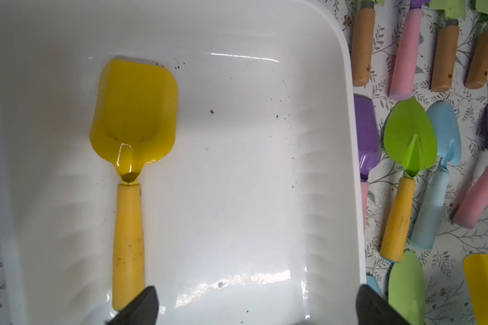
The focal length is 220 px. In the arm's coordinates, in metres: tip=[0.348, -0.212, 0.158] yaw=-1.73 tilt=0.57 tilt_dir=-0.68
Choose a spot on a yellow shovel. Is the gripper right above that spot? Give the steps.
Yellow shovel: at (129, 215)
Spot straight below the gripper: (216, 228)
Error right in the picture ≈ -0.072 m
Error up in the picture ≈ 0.021 m
Picture right, in the arm's axes = (cos(yaw), sin(yaw)) = (cos(-1.73), sin(-1.73)) = (-0.159, -0.987)
Picture up, in the arm's axes = (-sin(yaw), cos(yaw)) = (0.987, -0.159)
Move = error right × picture right + error up × picture up = -0.072 × (-0.159, -0.987) + 0.021 × (0.987, -0.159) = (0.032, 0.068) m
Goal = tip + move = (0.348, -0.212) + (0.032, 0.068) = (0.380, -0.144) m
Length of the move = √(0.032² + 0.068²) = 0.075 m
Lined up (within 0.02 m)? 0.075 ≥ 0.02, so no
